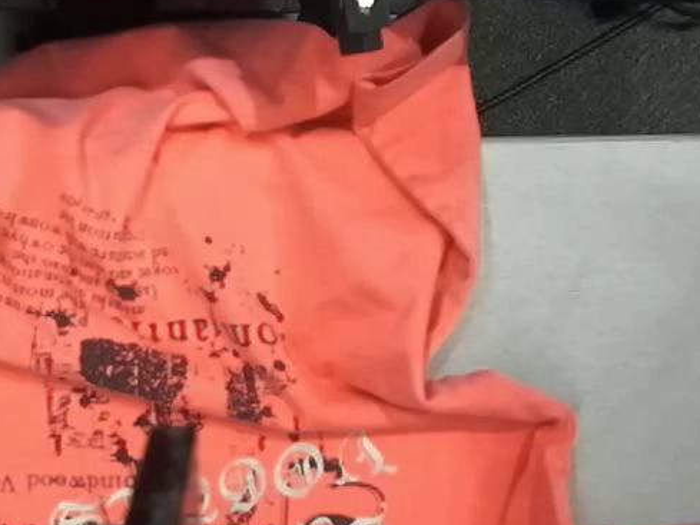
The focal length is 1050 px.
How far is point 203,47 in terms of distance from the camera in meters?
0.527

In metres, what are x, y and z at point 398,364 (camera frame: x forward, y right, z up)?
(0.462, 0.021, -0.045)

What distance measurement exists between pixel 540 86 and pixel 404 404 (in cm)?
98.2

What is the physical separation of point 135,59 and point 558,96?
941mm

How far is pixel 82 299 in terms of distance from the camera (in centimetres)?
48.3

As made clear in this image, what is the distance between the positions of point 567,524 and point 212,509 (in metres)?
0.165

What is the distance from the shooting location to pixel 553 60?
4.564 ft

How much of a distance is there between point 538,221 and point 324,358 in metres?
0.122

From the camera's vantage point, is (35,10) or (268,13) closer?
(268,13)

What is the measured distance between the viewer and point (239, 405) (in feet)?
1.565

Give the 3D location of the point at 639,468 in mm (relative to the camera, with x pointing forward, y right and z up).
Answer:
(520, 141, -102)

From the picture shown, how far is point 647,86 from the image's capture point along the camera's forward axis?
1.408m

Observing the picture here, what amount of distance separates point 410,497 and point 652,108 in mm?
1022

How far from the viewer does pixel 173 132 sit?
0.500 metres

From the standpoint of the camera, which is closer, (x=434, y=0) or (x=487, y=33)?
(x=434, y=0)

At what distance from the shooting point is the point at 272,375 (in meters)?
0.481

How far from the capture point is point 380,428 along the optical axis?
1.631ft

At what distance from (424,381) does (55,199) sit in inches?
7.51

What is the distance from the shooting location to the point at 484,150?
50.4 centimetres

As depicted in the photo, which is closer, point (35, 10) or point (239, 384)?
point (239, 384)

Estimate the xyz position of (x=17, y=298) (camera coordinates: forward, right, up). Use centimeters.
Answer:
(47.5, -15.3, -1.7)
